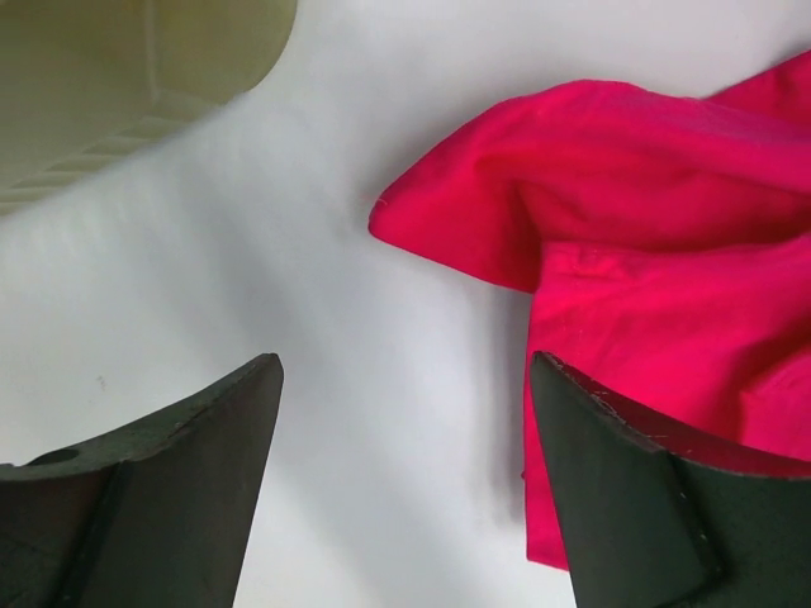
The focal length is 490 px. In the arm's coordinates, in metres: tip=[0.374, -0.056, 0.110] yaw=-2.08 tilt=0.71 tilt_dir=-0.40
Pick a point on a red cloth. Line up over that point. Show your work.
Red cloth: pixel (659, 253)
Spot straight below the gripper: (422, 299)
Error right in the picture: about 0.105 m
Error up in the picture: about 0.025 m
Picture right, in the arm's axes = (cos(yaw), sin(yaw)) = (cos(-2.08), sin(-2.08)) = (-0.487, -0.873)
Picture up, in the arm's axes = (-sin(yaw), cos(yaw)) = (0.873, -0.487)
Move = error right * picture right + error up * picture up = 0.105 * (-0.487, -0.873) + 0.025 * (0.873, -0.487) = (-0.029, -0.104) m
Goal = tip + move = (0.374, -0.056) + (-0.029, -0.104) = (0.345, -0.160) m
Length of the move = sqrt((-0.029)^2 + (-0.104)^2) = 0.108 m
Lined up before moving (within 0.02 m)? 0.108 >= 0.02, so no
